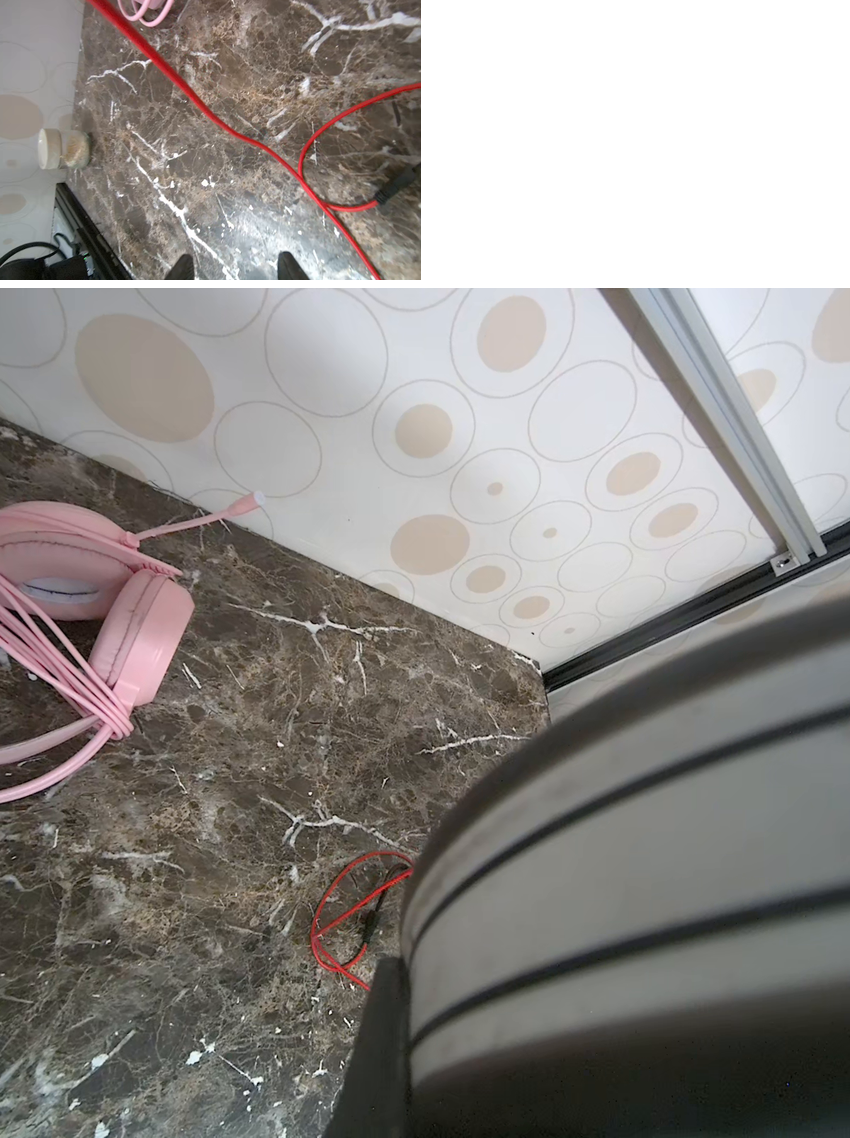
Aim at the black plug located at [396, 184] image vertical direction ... up
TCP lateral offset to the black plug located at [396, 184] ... right: 10.9 cm
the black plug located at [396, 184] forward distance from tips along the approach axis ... 4.3 cm
